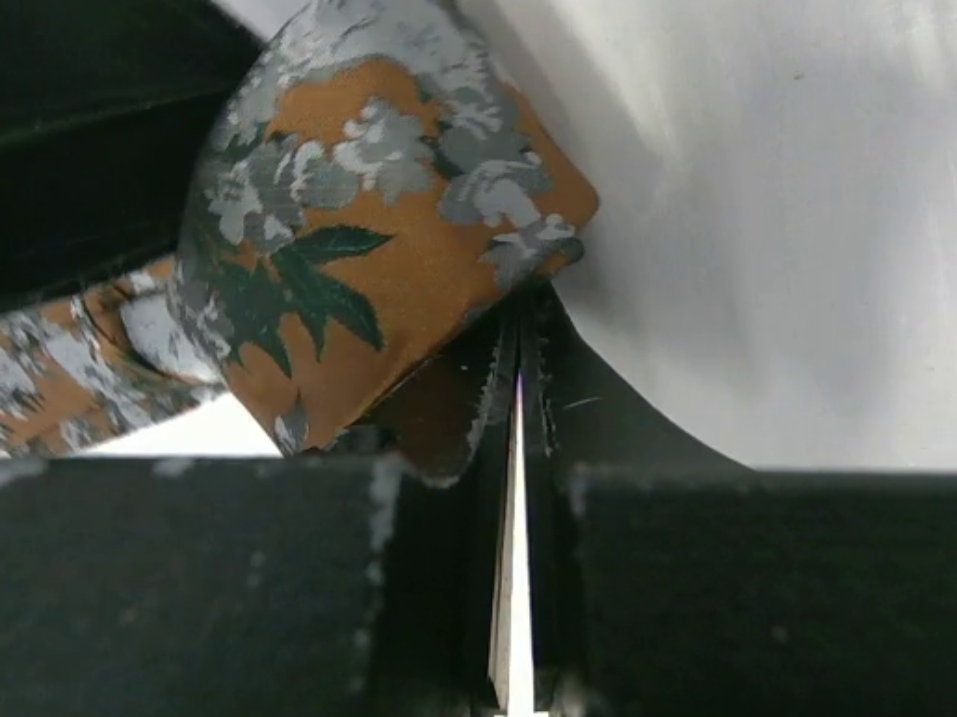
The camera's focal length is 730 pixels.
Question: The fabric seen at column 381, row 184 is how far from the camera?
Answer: Depth: 11.2 cm.

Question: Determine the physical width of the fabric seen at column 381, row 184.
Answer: I'd estimate 7.4 cm.

